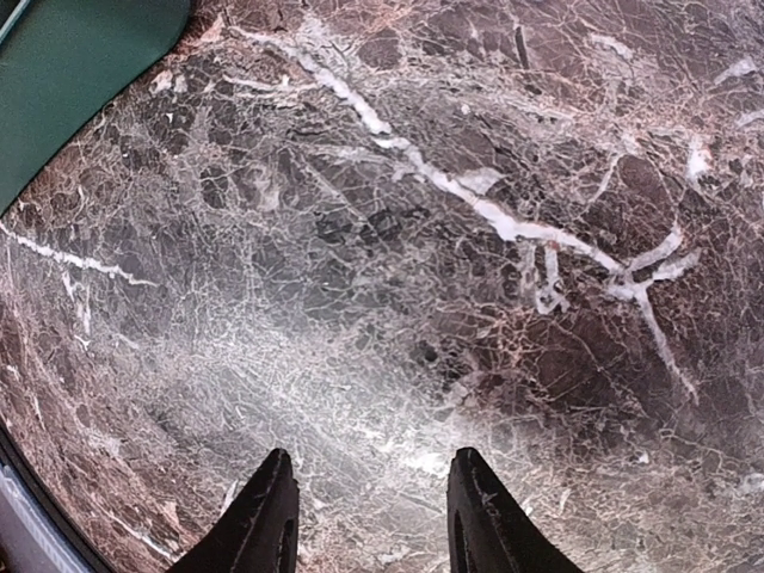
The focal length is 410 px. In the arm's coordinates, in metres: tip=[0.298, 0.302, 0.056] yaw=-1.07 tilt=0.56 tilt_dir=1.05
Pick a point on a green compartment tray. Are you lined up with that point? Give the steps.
Green compartment tray: pixel (69, 53)
Where the gripper would land: (411, 438)
Gap right in the picture ~ -0.125 m
Gap up in the picture ~ 0.151 m
Picture right, in the arm's axes = (cos(yaw), sin(yaw)) = (cos(-1.07), sin(-1.07)) = (0.480, -0.877)
Picture up, in the arm's axes = (-sin(yaw), cos(yaw)) = (0.877, 0.480)
Move = gap right * picture right + gap up * picture up = -0.125 * (0.480, -0.877) + 0.151 * (0.877, 0.480) = (0.072, 0.182) m
Target = tip + move = (0.298, 0.302) + (0.072, 0.182) = (0.370, 0.484) m
Distance to move = sqrt(0.072**2 + 0.182**2) = 0.196 m
Lined up (within 0.02 m)? 0.196 >= 0.02, so no
